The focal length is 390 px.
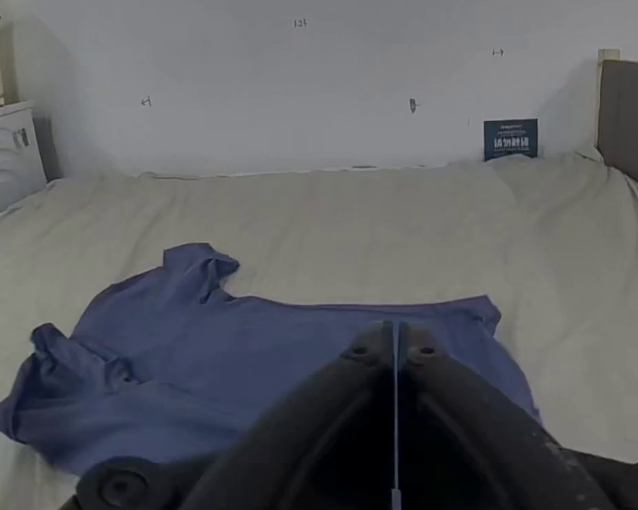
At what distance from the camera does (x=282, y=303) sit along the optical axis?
0.589 m

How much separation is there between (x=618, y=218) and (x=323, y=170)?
0.907 metres

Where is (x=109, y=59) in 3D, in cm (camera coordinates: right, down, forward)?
(-85.7, -68.3, 128.0)

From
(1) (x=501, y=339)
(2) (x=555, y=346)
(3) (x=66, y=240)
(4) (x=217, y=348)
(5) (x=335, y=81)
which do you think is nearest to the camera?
(2) (x=555, y=346)

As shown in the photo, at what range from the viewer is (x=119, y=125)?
4.594 ft

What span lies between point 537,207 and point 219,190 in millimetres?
837

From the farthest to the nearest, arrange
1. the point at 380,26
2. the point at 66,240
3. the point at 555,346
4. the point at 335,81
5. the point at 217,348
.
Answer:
1. the point at 335,81
2. the point at 380,26
3. the point at 66,240
4. the point at 217,348
5. the point at 555,346

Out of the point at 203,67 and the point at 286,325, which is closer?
the point at 286,325

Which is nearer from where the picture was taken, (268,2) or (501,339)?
(501,339)

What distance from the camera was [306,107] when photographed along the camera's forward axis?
118.3 cm

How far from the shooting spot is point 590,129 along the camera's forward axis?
98.6 centimetres

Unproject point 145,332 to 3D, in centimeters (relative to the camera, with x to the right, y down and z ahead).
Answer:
(-26.0, 12.4, 56.1)

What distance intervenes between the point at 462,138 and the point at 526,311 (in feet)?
2.615

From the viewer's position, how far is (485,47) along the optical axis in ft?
3.150

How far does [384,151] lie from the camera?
1.192m

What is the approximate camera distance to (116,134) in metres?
1.422

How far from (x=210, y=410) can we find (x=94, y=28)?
150.4 centimetres

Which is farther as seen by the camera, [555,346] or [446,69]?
[446,69]

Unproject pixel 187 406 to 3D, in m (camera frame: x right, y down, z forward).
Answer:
(-0.159, 0.183, 0.442)

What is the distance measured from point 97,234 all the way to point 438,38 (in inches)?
42.49

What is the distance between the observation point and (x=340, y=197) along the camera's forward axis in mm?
950

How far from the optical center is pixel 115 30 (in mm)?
1215

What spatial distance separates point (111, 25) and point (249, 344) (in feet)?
4.492
